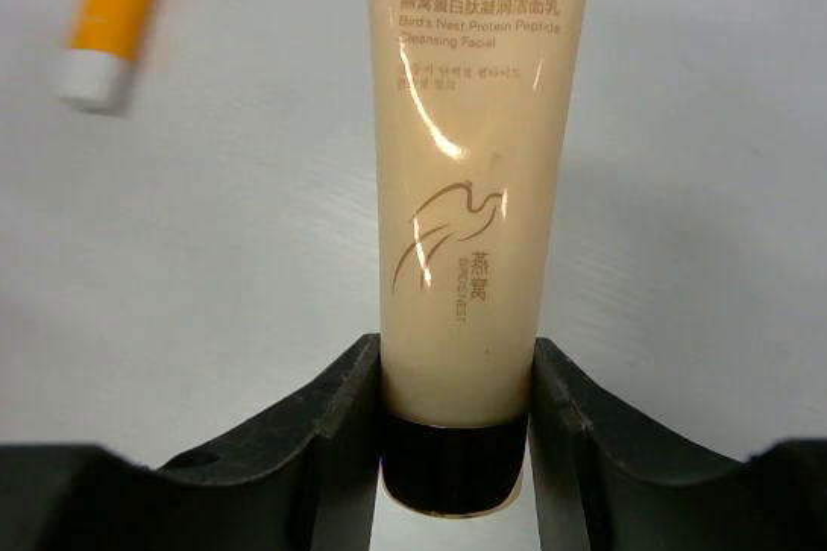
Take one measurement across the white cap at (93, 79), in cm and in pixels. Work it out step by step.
Physical size ≈ 3.5 cm
Edges: (88, 110), (99, 50)
Apparent size = √((99 − 88)² + (110 − 50)²) = 61 px
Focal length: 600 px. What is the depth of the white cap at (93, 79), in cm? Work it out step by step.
Distance = focal length × physical size / apparent size = 600 × 3.5 / 61 = 34.4 cm
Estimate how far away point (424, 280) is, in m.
0.12
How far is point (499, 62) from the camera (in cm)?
10.1
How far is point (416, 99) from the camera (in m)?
0.10
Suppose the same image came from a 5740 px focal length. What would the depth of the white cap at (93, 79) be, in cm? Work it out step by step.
Distance = focal length × physical size / apparent size = 5740 × 3.5 / 61 = 329.3 cm
